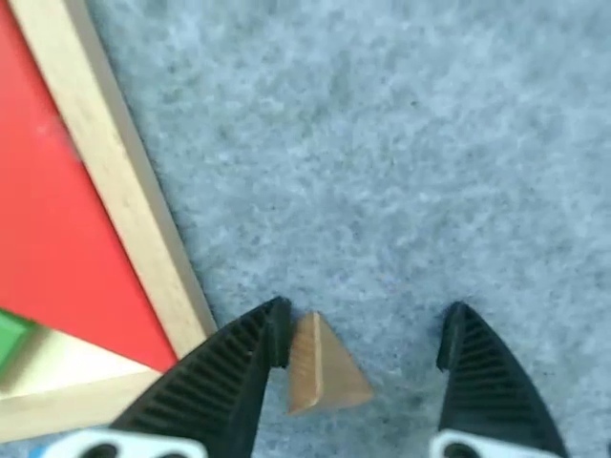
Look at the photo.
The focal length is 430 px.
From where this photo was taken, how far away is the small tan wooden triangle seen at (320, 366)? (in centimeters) 10.4 centimeters, roughly.
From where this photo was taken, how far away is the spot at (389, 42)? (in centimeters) 8.7 centimeters, roughly.
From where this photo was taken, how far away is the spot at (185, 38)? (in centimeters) 8.7 centimeters, roughly.
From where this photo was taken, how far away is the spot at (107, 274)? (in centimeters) 9.9 centimeters, roughly.
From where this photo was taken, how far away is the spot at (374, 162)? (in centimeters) 9.7 centimeters, roughly.
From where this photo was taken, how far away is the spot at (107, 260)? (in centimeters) 9.7 centimeters, roughly.
